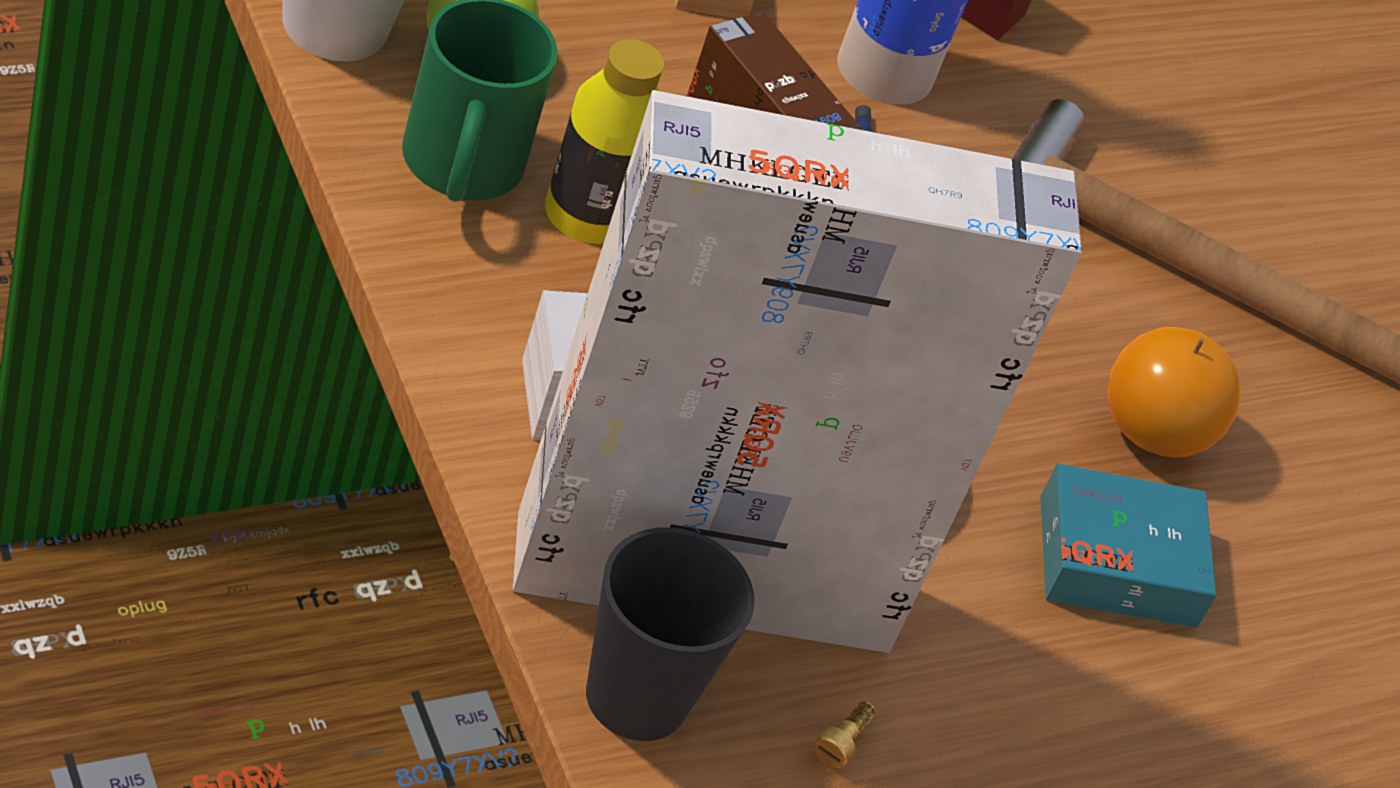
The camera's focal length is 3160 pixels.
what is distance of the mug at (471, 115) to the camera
1.68 m
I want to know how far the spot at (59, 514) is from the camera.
2.61 m
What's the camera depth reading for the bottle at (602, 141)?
1.69 m
